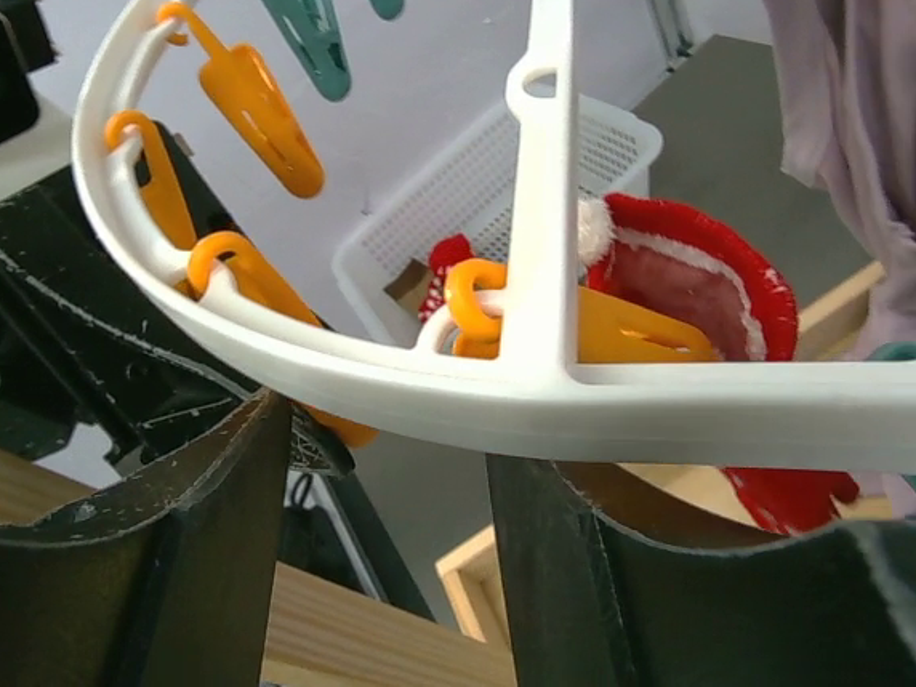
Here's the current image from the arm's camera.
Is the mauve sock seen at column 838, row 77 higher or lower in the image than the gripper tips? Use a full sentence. In the image, the mauve sock seen at column 838, row 77 appears higher than the gripper tips.
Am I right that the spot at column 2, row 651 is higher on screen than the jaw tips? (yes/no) No.
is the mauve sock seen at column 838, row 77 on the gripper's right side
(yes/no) yes
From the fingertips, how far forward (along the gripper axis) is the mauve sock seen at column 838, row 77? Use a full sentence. Looking down the gripper's axis, the fingertips are behind the mauve sock seen at column 838, row 77 by 260mm.
